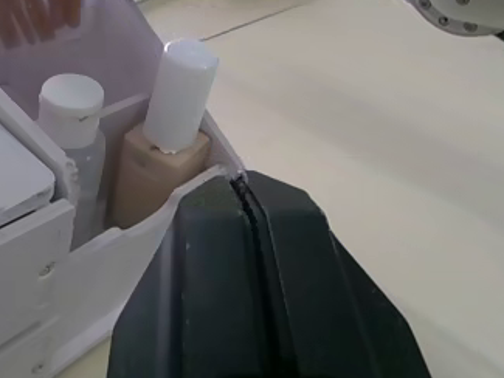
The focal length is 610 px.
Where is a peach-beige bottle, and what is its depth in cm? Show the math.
Location: (165, 151)
Edge pixels: (134, 128), (209, 146)
Size in the image = √((209 − 134)² + (146 − 128)²) = 77 px
Real size ≈ 3.7 cm
Distance = focal length × real size ÷ size in the image = 610 × 3.7 ÷ 77 = 29.3 cm
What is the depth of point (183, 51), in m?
0.258
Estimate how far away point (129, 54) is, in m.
0.305
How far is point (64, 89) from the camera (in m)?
0.229
